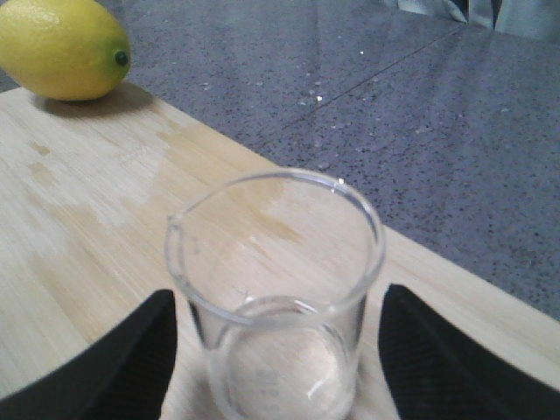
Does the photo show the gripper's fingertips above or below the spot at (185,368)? Above.
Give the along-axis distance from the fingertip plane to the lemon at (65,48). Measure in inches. 5.8 inches.
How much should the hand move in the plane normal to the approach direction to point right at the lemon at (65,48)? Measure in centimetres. Left by 11.5 centimetres, up by 6.6 centimetres.
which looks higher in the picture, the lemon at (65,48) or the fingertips The lemon at (65,48).
